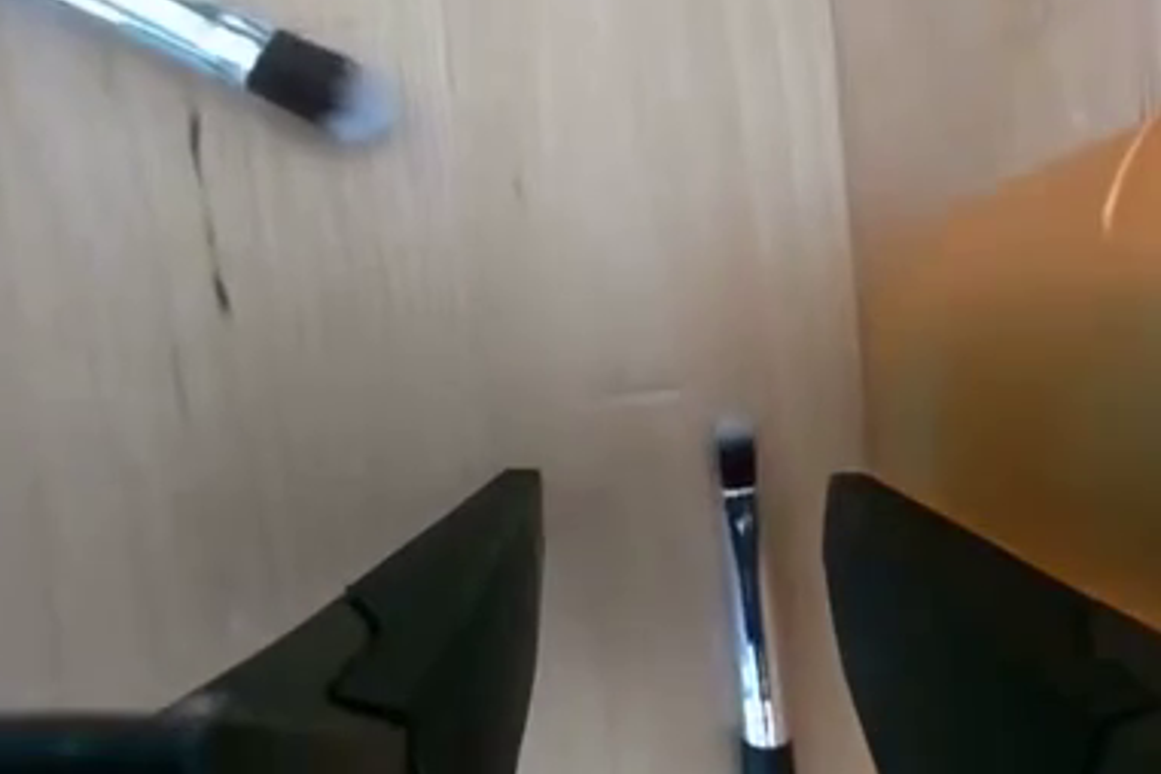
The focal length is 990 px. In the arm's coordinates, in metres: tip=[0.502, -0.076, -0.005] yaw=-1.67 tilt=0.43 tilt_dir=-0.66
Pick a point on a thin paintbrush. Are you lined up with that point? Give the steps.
Thin paintbrush: at (751, 674)
Going straight down, the gripper lands at: (693, 511)
Error right in the image ≈ 0.008 m
Error up in the image ≈ -0.019 m
Image right, in the arm's axes = (cos(yaw), sin(yaw)) = (cos(-1.67), sin(-1.67)) = (-0.099, -0.995)
Image up, in the arm's axes = (-sin(yaw), cos(yaw)) = (0.995, -0.099)
Move = error right × image right + error up × image up = 0.008 × (-0.099, -0.995) + (-0.019) × (0.995, -0.099) = (-0.020, -0.006) m
Target = tip + move = (0.502, -0.076) + (-0.020, -0.006) = (0.482, -0.082) m
Length of the move = √((-0.020)² + (-0.006)²) = 0.021 m
Lined up (within 0.02 m)? 0.021 ≥ 0.02, so no
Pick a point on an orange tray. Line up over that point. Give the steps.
Orange tray: at (1156, 385)
Going straight down, the gripper lands at: (693, 511)
Error right in the image ≈ 0.024 m
Error up in the image ≈ 0.015 m
Image right, in the arm's axes = (cos(yaw), sin(yaw)) = (cos(-1.67), sin(-1.67)) = (-0.099, -0.995)
Image up, in the arm's axes = (-sin(yaw), cos(yaw)) = (0.995, -0.099)
Move = error right × image right + error up × image up = 0.024 × (-0.099, -0.995) + 0.015 × (0.995, -0.099) = (0.013, -0.025) m
Target = tip + move = (0.502, -0.076) + (0.013, -0.025) = (0.515, -0.101) m
Length of the move = √(0.013² + (-0.025)²) = 0.028 m
Lined up before moving (within 0.02 m)? 0.028 ≥ 0.02, so no
